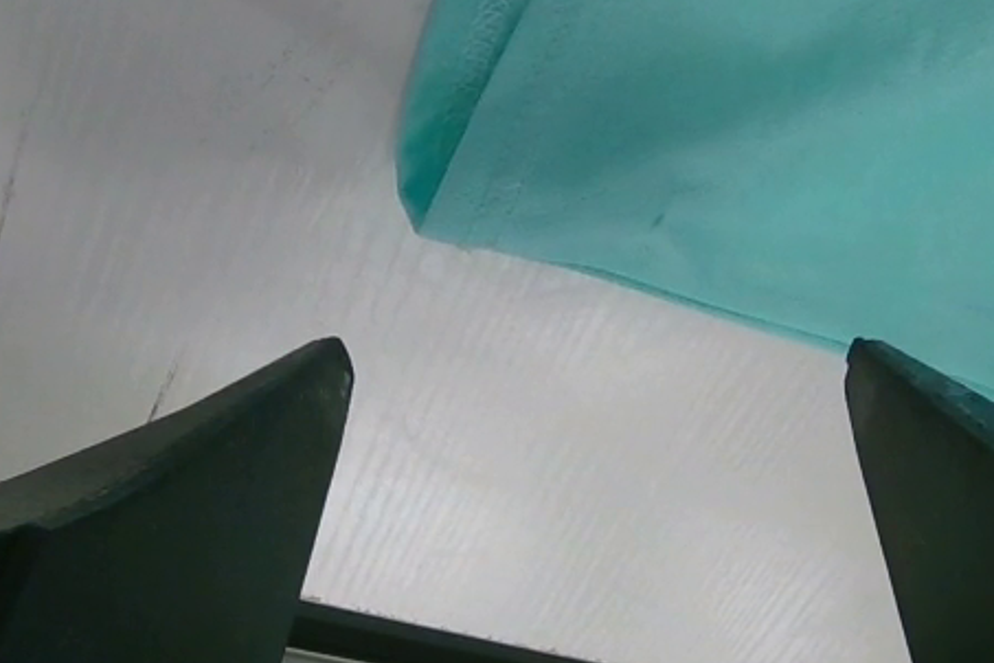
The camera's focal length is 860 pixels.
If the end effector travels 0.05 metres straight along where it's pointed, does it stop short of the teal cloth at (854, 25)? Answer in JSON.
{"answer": true}
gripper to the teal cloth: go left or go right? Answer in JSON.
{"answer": "right"}
